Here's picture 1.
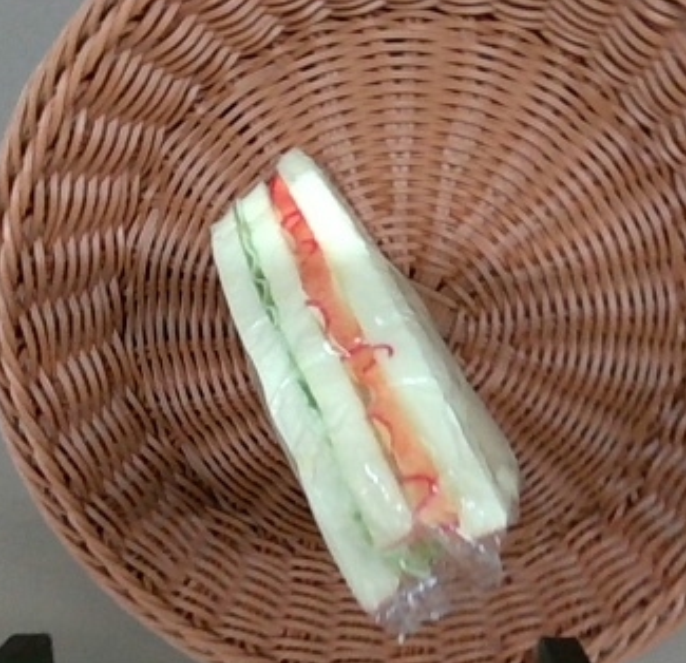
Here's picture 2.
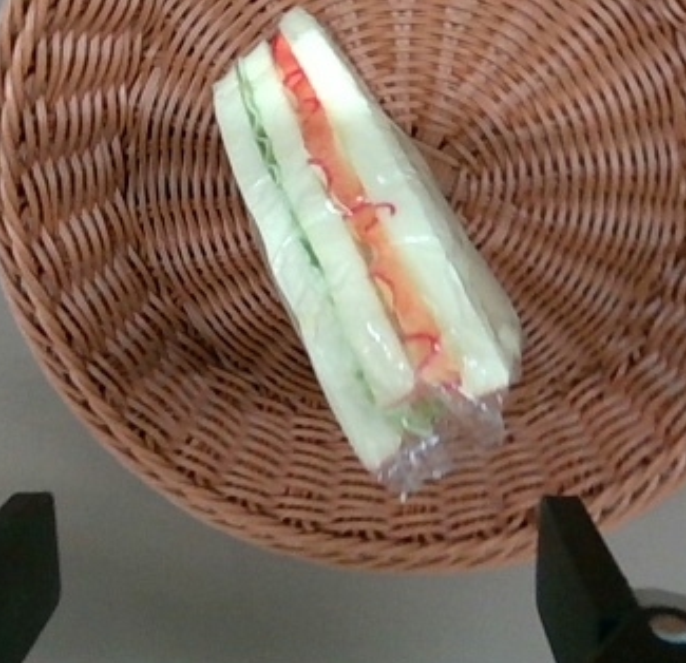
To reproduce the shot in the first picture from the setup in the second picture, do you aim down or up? Up.
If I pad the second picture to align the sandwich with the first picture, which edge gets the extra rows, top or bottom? Top.
